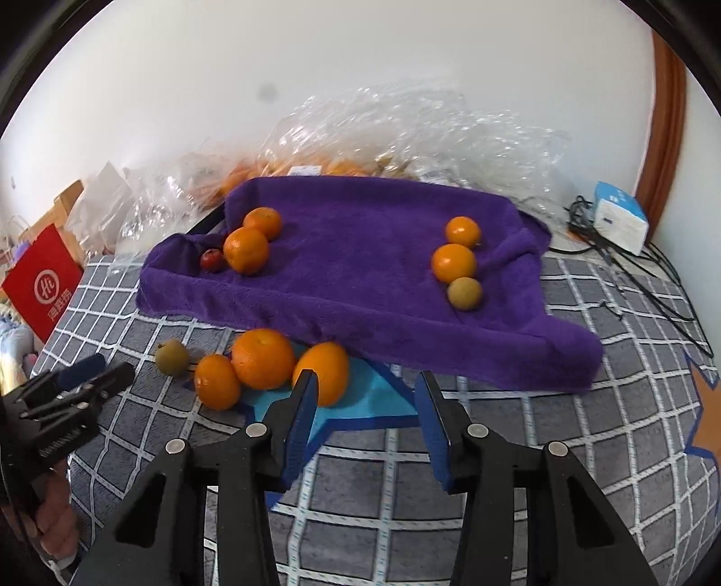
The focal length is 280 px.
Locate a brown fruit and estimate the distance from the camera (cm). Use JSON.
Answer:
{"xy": [464, 293], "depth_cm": 18.7}

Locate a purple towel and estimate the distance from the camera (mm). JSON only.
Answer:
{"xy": [360, 270], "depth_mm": 231}

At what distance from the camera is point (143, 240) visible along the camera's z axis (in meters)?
0.287

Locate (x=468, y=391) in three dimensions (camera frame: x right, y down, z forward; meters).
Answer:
(0.063, 0.052, 0.157)

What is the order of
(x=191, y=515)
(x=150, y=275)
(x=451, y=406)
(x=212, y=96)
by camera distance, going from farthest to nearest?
(x=212, y=96), (x=150, y=275), (x=451, y=406), (x=191, y=515)

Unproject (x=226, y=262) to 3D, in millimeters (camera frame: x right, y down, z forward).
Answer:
(-135, -43, 243)

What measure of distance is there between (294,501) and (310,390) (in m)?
0.073

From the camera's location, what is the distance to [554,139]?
0.874ft

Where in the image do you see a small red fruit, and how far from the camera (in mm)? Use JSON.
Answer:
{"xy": [211, 260], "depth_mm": 231}

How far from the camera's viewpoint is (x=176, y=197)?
0.305m

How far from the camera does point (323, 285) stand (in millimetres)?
221

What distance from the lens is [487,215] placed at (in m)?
0.269

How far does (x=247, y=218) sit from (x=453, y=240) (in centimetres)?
20.4

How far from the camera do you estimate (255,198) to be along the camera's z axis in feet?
1.060

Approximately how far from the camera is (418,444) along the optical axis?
13.8 centimetres

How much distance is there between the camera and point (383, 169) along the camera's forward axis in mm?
334

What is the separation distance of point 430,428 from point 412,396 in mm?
77

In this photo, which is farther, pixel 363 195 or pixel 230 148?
pixel 230 148

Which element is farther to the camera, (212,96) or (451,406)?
(212,96)

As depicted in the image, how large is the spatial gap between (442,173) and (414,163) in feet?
0.124
